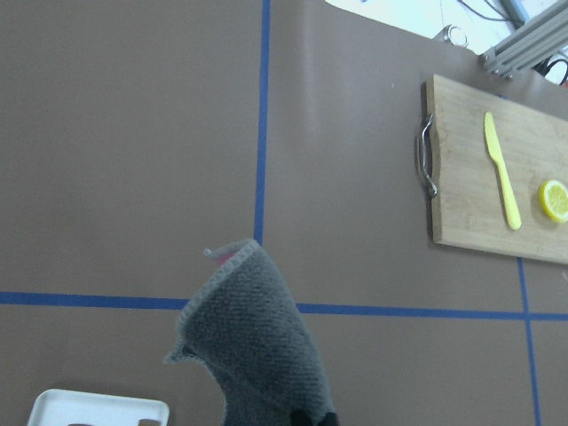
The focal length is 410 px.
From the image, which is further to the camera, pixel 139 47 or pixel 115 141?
pixel 139 47

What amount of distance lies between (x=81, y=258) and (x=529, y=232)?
0.575 meters

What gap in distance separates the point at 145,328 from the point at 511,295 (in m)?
0.480

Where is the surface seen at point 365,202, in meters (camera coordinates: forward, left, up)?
(0.506, -0.099, 0.016)

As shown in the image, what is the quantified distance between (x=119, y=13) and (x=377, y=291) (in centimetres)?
41.8

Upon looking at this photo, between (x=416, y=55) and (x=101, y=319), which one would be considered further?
(x=416, y=55)

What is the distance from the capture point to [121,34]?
0.432 metres

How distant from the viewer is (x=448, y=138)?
1.862 ft

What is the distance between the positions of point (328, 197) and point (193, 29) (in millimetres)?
246

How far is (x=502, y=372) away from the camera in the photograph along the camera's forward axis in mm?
532

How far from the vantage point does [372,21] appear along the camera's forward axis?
1.910 feet

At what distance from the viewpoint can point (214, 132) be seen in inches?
17.63

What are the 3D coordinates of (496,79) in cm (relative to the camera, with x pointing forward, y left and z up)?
(65.7, -33.8, 21.7)

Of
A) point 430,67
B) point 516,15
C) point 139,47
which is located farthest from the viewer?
point 516,15

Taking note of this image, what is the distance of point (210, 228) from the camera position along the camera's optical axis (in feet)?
1.383

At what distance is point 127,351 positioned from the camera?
0.365m

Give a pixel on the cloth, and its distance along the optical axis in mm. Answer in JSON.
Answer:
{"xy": [252, 347], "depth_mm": 166}

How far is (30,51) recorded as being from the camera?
1.285 ft
